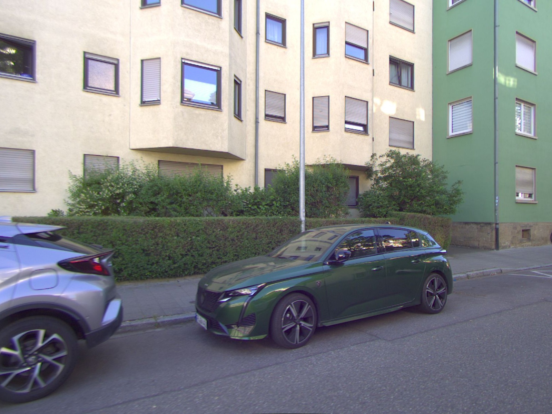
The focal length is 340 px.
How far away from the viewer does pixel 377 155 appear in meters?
14.9

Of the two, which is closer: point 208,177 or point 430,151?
point 208,177

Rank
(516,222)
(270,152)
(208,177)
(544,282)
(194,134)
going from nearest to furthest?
(544,282) → (194,134) → (208,177) → (270,152) → (516,222)

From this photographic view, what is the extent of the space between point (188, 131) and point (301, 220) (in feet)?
13.4

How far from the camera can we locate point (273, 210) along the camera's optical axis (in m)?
10.1

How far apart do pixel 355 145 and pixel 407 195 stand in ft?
8.84

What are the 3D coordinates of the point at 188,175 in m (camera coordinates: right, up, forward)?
(-2.77, 0.97, 11.00)

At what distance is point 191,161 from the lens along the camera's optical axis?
11.0 m

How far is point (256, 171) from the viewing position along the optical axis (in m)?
12.1

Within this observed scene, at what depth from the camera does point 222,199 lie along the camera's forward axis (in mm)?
9283

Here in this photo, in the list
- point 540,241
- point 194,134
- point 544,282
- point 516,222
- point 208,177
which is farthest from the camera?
point 540,241

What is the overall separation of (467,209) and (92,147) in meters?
14.8

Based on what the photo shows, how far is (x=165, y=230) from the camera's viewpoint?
7.54 meters

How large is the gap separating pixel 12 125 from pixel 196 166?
4656 millimetres

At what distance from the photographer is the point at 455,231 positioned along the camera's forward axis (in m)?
15.3

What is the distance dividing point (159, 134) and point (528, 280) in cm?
1030

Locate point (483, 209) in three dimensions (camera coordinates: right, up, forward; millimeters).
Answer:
(8987, -89, 14290)

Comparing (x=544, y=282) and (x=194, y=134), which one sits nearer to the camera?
(x=544, y=282)

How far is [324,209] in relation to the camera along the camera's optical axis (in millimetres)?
11090

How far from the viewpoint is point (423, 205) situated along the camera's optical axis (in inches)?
450

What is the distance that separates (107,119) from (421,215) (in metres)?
10.0

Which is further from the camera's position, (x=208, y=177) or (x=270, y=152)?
(x=270, y=152)

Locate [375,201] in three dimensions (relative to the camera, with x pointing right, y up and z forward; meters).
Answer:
(3.58, 0.17, 12.06)
